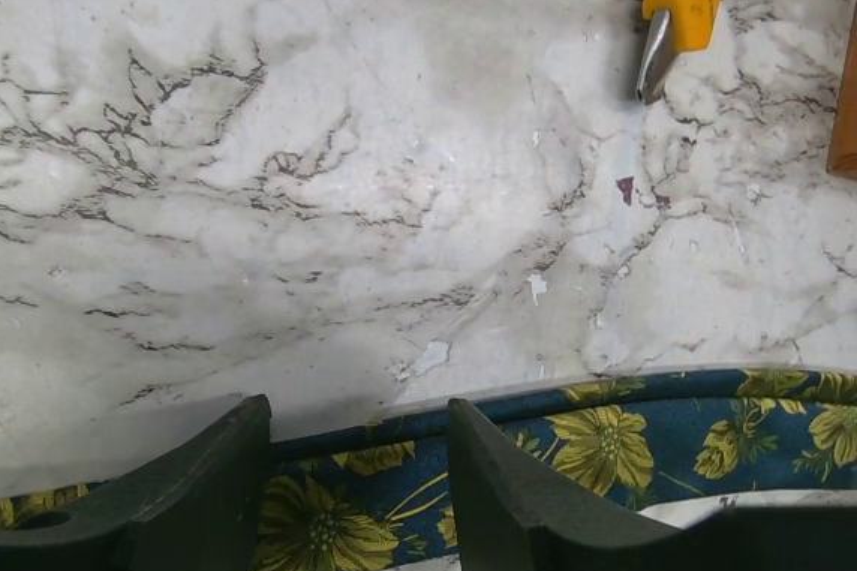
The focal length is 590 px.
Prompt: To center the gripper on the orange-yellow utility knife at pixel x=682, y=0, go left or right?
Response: Right.

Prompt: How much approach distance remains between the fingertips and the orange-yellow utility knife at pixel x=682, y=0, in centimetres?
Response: 9.9 cm.

